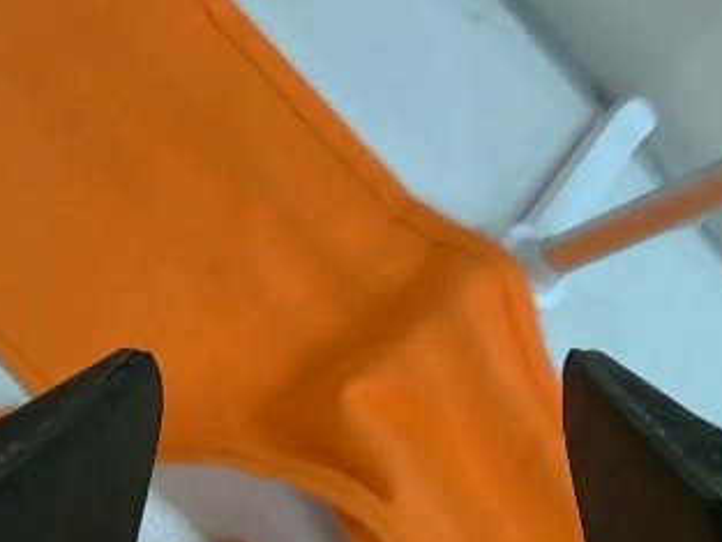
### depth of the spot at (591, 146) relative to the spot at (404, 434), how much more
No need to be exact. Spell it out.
one hundred forty-eight millimetres

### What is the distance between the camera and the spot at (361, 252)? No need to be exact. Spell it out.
five hundred fourteen millimetres

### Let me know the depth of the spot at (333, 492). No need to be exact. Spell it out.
three hundred ninety-seven millimetres

